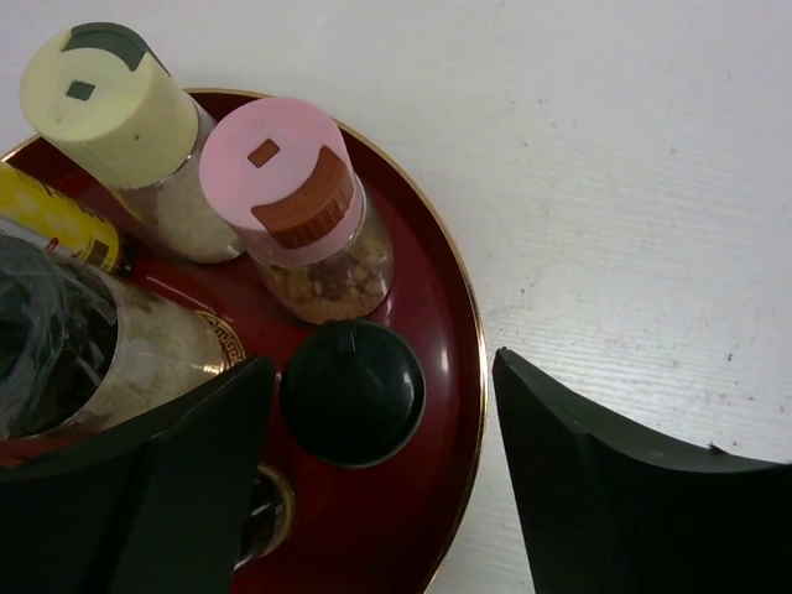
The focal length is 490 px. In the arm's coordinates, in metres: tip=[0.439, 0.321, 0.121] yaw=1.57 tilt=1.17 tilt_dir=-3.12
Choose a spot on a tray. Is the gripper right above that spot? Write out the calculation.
Tray: at (375, 529)
Where the gripper would land: (381, 364)
Offset right in the image ≈ -0.014 m
Offset up in the image ≈ -0.059 m
Image right, in the arm's axes = (cos(yaw), sin(yaw)) = (cos(1.57), sin(1.57)) = (0.001, 1.000)
Image up, in the arm's axes = (-sin(yaw), cos(yaw)) = (-1.000, 0.001)
Move = offset right × image right + offset up × image up = -0.014 × (0.001, 1.000) + (-0.059) × (-1.000, 0.001) = (0.059, -0.014) m
Target = tip + move = (0.439, 0.321) + (0.059, -0.014) = (0.498, 0.307) m
Distance to move = √(0.059² + (-0.014)²) = 0.061 m
Lined up (within 0.02 m)? 0.061 ≥ 0.02, so no
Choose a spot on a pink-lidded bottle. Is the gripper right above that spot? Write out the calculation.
Pink-lidded bottle: at (276, 172)
Where the gripper would land: (381, 364)
Offset right in the image ≈ -0.029 m
Offset up in the image ≈ 0.056 m
Image right, in the arm's axes = (cos(yaw), sin(yaw)) = (cos(1.57), sin(1.57)) = (0.001, 1.000)
Image up, in the arm's axes = (-sin(yaw), cos(yaw)) = (-1.000, 0.001)
Move = offset right × image right + offset up × image up = -0.029 × (0.001, 1.000) + 0.056 × (-1.000, 0.001) = (-0.056, -0.029) m
Target = tip + move = (0.439, 0.321) + (-0.056, -0.029) = (0.383, 0.292) m
Distance to move = √((-0.056)² + (-0.029)²) = 0.063 m
Lined up (within 0.02 m)? 0.063 ≥ 0.02, so no
